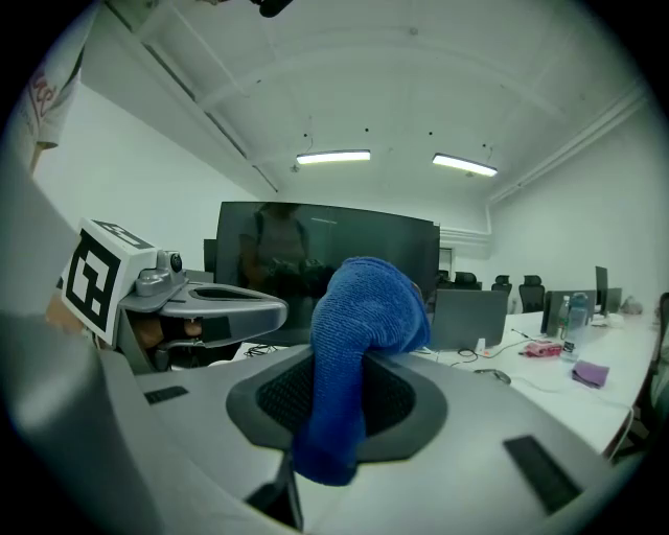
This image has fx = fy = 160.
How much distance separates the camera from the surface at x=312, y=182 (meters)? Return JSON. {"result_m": 3.61}
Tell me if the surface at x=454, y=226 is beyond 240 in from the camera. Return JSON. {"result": false}
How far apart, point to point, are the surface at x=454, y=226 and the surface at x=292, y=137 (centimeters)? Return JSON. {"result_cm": 372}
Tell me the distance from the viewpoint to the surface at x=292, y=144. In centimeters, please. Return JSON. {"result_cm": 251}
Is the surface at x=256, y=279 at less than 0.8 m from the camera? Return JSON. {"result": true}
